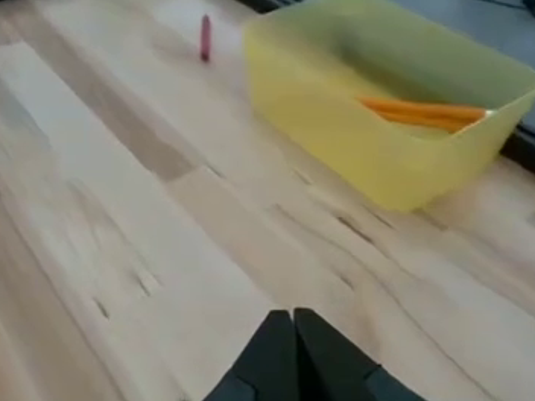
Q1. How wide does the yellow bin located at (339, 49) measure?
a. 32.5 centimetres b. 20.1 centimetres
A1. b

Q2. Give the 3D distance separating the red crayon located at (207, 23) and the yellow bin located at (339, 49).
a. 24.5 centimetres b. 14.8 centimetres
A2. b

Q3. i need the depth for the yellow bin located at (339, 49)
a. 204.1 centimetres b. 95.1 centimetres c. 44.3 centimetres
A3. c

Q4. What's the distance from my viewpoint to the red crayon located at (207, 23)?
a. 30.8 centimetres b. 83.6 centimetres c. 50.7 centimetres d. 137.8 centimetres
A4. c

